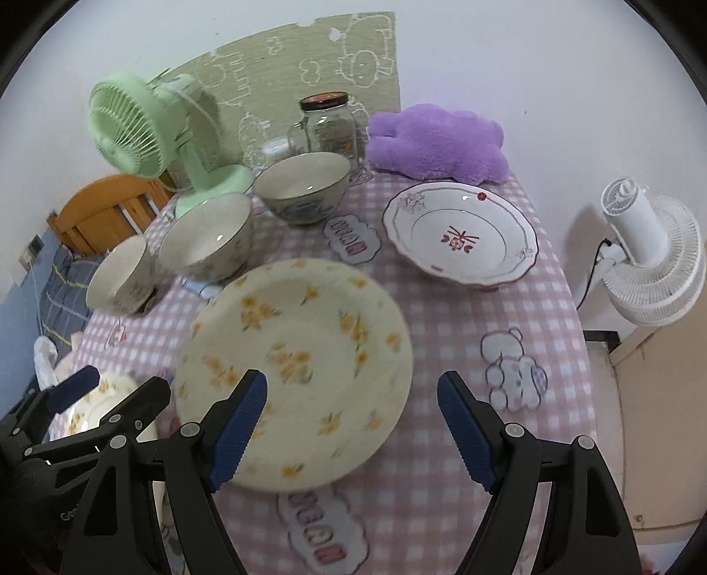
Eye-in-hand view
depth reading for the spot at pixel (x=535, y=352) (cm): 20.9
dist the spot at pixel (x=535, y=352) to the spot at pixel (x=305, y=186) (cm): 34.0
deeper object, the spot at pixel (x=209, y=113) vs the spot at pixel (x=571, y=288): spot at pixel (x=571, y=288)
